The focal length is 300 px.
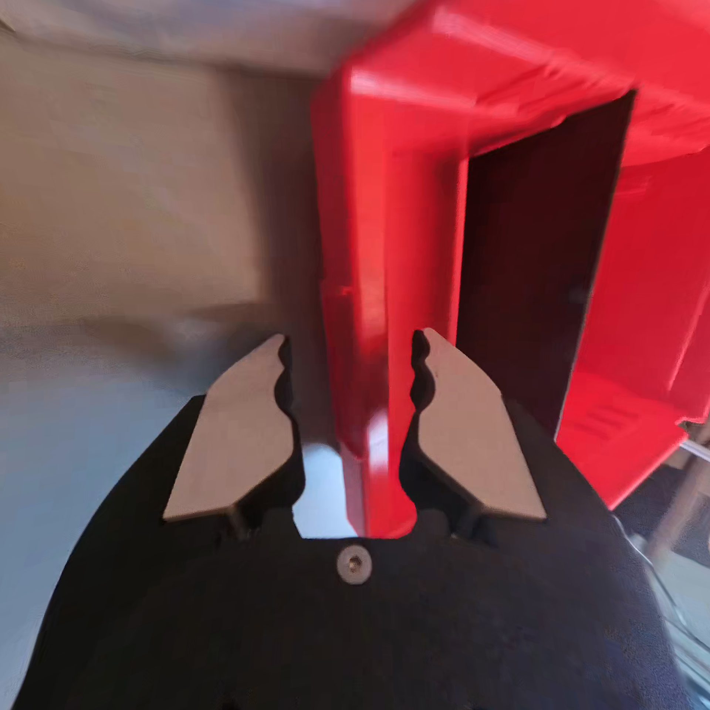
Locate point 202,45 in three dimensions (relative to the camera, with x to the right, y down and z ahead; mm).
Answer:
(-53, -107, 103)

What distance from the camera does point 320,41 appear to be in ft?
0.323

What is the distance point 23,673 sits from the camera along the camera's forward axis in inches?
5.44

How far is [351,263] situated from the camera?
0.341ft

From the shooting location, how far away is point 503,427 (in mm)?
80

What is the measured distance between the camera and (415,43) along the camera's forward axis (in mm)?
78

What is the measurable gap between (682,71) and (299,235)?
0.492 ft

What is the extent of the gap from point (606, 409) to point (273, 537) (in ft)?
0.972

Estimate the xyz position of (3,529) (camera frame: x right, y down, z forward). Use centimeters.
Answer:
(-13.8, 6.9, 11.7)

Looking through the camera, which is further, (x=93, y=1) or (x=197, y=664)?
(x=93, y=1)

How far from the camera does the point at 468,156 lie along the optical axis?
15.8 centimetres

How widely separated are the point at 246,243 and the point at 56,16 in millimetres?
77

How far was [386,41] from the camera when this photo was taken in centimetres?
7.6

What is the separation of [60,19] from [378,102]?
3.76 inches

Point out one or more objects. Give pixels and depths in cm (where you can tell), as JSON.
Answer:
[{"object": "red plastic bin", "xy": [384, 249]}, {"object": "dark flat panel", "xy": [538, 249], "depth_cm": 14.4}]

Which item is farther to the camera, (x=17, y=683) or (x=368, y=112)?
(x=17, y=683)

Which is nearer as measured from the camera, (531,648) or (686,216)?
(531,648)

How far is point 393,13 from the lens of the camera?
79 mm
